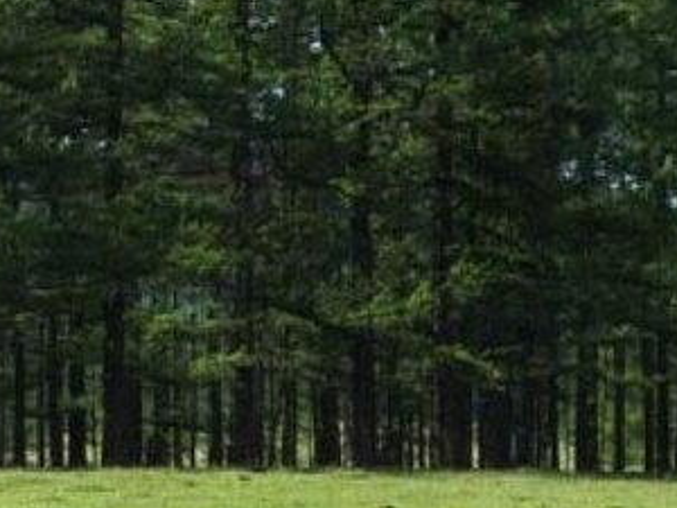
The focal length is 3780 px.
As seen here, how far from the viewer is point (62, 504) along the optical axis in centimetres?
4878

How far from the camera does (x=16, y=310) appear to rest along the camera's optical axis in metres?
77.3

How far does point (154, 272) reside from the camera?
7666 centimetres

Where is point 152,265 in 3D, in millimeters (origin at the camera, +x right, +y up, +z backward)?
(-3735, -226, -75722)

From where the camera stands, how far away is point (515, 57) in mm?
80262

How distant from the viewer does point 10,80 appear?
75003mm

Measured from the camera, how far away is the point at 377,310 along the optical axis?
3082 inches

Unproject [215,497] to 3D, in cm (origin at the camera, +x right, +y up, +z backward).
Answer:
(-169, -335, -5180)

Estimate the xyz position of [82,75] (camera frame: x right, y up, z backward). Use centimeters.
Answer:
(-537, 374, -7912)

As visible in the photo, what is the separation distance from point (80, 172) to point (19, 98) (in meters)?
2.61

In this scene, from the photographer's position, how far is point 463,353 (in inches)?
3110

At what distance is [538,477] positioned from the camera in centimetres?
6499

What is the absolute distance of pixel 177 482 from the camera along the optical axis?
5845 centimetres
